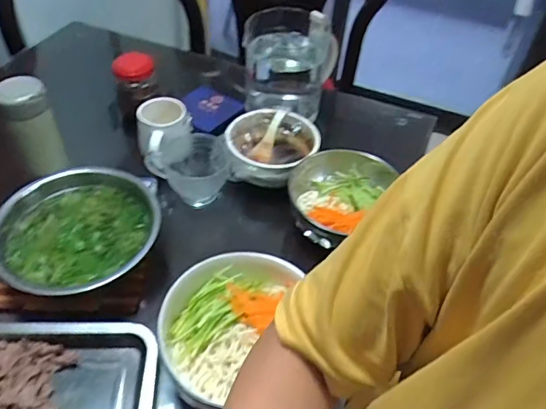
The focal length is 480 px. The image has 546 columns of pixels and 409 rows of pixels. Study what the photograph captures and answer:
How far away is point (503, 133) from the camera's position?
0.235m

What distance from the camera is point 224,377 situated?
52.9cm

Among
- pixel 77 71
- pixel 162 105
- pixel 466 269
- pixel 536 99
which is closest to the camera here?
pixel 536 99

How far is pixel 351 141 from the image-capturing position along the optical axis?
1.019m

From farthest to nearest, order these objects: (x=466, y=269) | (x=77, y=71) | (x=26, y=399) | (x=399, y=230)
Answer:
(x=77, y=71), (x=26, y=399), (x=399, y=230), (x=466, y=269)

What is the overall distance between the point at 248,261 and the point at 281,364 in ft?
0.869

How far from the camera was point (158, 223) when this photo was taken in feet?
2.127

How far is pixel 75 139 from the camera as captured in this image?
1.699 metres

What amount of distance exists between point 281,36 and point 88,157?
3.622ft

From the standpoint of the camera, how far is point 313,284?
332 mm

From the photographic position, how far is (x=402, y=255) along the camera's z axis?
0.272 m

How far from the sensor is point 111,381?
57.6 cm

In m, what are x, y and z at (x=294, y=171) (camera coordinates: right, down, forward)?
(0.034, -0.053, 0.768)

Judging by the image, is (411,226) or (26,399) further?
(26,399)

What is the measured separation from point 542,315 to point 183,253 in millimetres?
706

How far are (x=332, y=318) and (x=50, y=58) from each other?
1.374m

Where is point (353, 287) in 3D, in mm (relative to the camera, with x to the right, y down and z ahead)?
(51, 52, 304)

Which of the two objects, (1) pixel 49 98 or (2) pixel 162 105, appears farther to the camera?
(1) pixel 49 98

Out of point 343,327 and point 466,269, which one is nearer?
point 466,269

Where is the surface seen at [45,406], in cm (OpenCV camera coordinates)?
(-26.3, 23.4, 54.2)

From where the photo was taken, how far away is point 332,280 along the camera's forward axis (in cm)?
31.2

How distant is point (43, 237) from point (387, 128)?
0.673m
